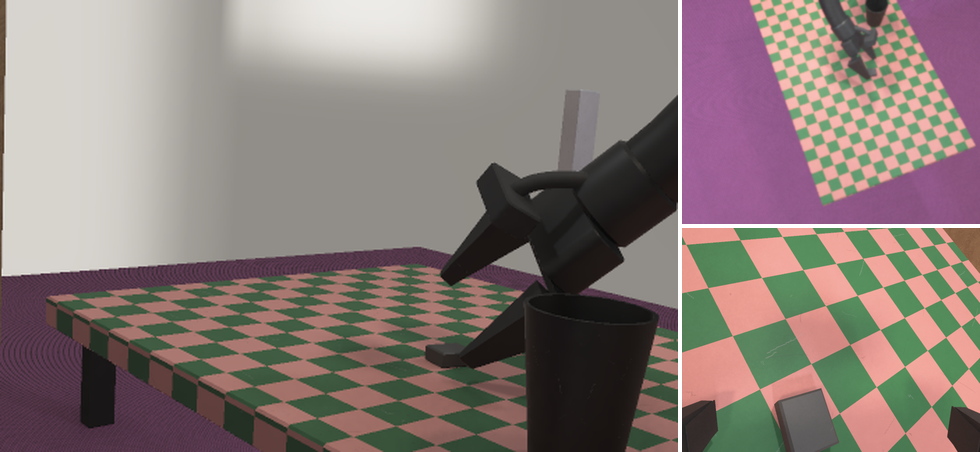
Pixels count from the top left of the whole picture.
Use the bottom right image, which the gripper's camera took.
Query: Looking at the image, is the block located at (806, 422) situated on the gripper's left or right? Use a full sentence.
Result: Measured against the claw, the block located at (806, 422) lies left.
